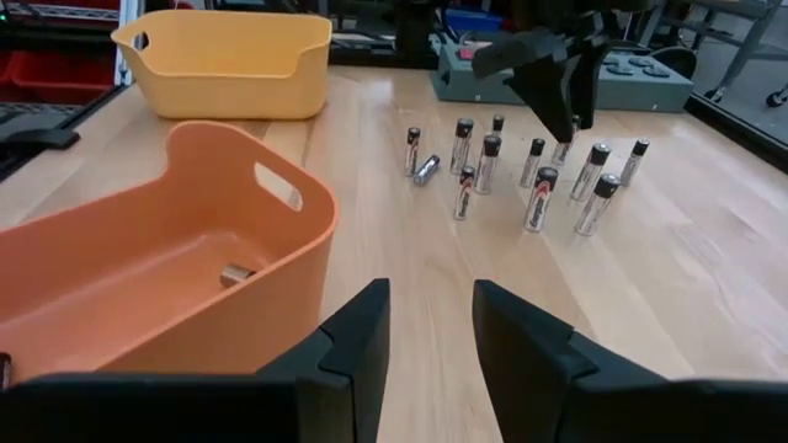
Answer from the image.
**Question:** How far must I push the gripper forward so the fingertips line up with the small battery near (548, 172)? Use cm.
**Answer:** Approx. 18.2 centimeters.

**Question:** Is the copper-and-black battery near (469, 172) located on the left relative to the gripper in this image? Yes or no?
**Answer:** no

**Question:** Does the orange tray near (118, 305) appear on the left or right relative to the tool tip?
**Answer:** Pretty sure it's left.

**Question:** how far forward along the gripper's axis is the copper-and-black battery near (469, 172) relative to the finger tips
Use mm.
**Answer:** I'd say 189 millimeters.

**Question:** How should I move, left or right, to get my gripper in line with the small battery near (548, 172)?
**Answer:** Looks like right.

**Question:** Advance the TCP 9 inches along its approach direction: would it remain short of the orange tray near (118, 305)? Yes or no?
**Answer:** no

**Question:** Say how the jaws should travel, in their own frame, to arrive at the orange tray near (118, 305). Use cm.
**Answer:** You'd move 16.7 centimeters left, 6.5 centimeters down and 9.6 centimeters forward.

